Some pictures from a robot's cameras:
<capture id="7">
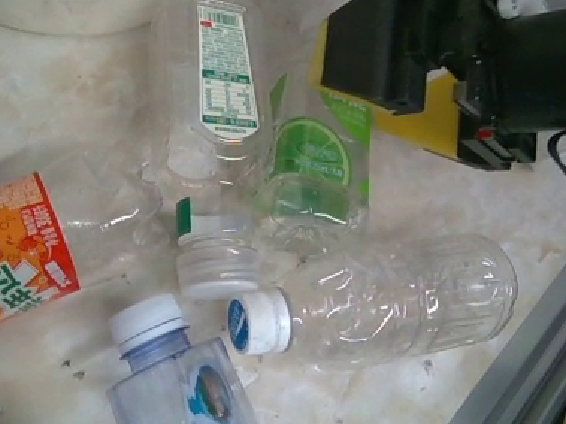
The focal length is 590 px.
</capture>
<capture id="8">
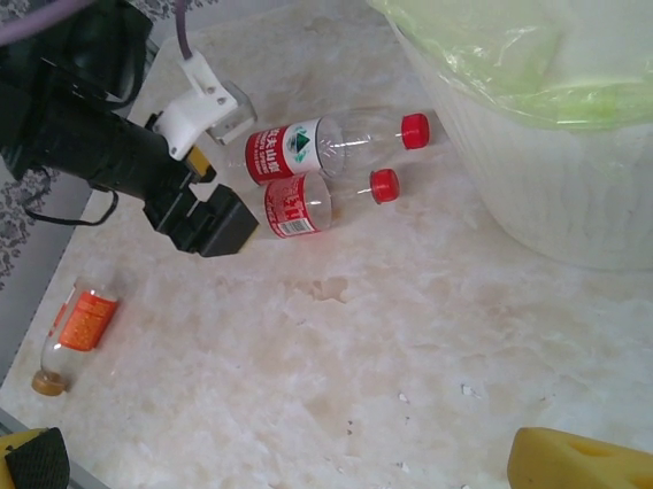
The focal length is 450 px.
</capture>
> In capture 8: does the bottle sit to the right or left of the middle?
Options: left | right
left
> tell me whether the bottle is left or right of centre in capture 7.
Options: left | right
right
